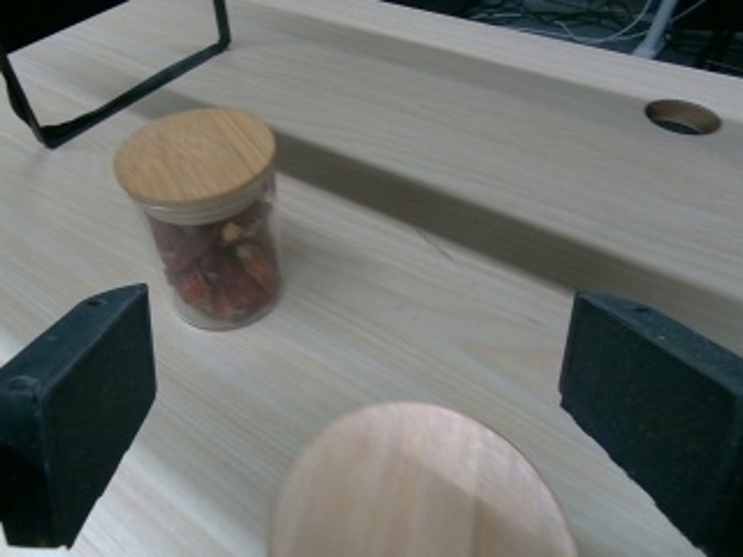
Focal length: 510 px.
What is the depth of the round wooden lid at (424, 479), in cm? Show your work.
Physical size ~ 5.9 cm
Opposite edges: (289, 479), (542, 479)
Apparent size = 542 - 289 = 253 px
Distance = focal length * physical size / apparent size = 510 * 5.9 / 253 = 11.9 cm
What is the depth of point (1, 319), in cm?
26.8
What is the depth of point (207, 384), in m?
0.236
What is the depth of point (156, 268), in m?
0.287
